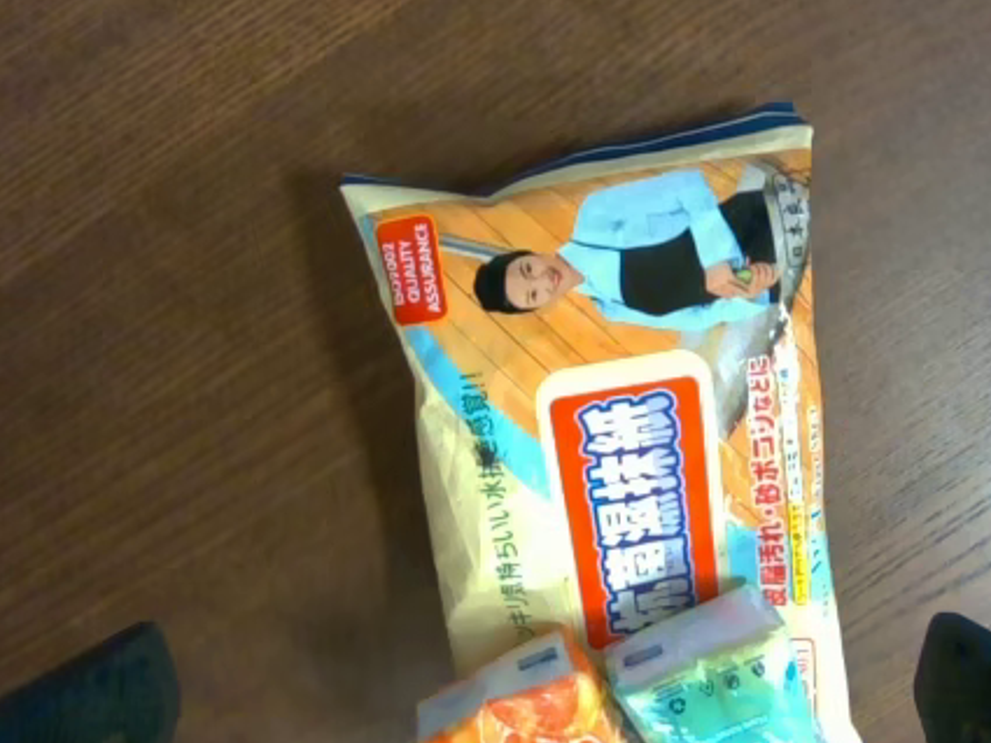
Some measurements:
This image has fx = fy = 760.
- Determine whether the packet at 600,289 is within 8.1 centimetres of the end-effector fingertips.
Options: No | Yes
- No
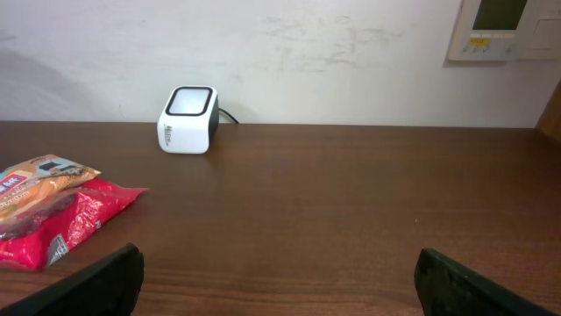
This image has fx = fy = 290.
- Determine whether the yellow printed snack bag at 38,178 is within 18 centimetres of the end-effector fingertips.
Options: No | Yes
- No
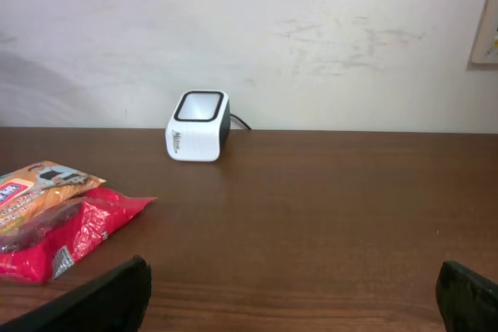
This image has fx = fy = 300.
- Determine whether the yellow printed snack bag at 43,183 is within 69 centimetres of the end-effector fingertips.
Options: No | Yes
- Yes
